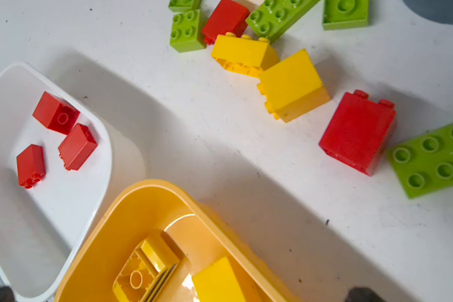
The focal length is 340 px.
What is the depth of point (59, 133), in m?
0.42
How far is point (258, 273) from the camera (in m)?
0.19
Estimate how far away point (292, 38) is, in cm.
28.8
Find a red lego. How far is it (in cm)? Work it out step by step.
Position in the image: (358, 131)
Edges: (343, 162), (374, 102)
Apparent size = sqrt((374 - 343)**2 + (162 - 102)**2) = 68 px
True size ~ 4.1 cm
Distance = focal length * true size / apparent size = 340 * 4.1 / 68 = 20.5 cm
